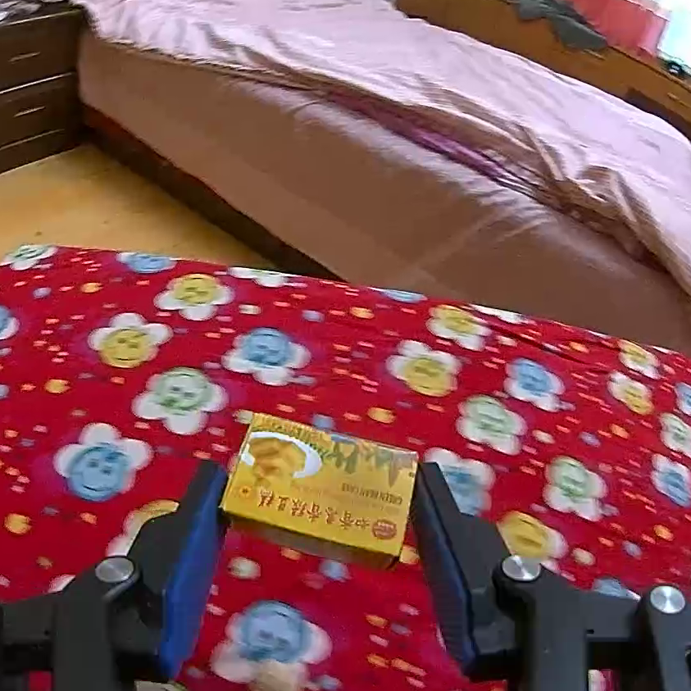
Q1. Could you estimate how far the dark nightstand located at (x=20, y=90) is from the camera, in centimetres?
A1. Maybe 122.7cm.

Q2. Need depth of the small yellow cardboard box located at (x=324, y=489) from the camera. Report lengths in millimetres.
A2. 108mm, roughly.

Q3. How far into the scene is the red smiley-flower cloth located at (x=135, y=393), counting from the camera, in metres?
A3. Roughly 0.229m from the viewpoint.

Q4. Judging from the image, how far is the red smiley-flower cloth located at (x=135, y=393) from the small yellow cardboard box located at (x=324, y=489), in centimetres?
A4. Just about 15.1cm.

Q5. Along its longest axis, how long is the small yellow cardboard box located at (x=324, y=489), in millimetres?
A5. That's around 41mm.

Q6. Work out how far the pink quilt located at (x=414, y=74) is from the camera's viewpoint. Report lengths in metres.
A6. It's about 0.955m away.

